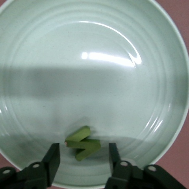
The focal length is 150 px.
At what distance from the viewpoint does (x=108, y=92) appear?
0.159m

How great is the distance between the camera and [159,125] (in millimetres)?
153

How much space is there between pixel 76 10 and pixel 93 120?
11.0 cm

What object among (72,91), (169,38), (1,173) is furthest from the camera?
(72,91)

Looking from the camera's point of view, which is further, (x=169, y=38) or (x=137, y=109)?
(x=137, y=109)

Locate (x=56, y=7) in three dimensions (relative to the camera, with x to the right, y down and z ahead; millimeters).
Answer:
(-34, -80, 139)

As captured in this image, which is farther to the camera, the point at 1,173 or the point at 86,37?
the point at 86,37

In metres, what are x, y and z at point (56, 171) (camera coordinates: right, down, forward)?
(-0.035, 0.072, 0.139)

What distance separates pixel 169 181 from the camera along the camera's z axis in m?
0.093

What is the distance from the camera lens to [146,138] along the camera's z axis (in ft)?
0.515

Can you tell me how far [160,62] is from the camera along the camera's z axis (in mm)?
149

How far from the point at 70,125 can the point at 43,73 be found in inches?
2.39

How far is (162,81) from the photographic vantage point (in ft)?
0.500

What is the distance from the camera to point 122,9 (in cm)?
13.9

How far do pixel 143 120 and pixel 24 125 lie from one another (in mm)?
126

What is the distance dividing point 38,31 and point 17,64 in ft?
0.126

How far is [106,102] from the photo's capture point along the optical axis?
0.526ft
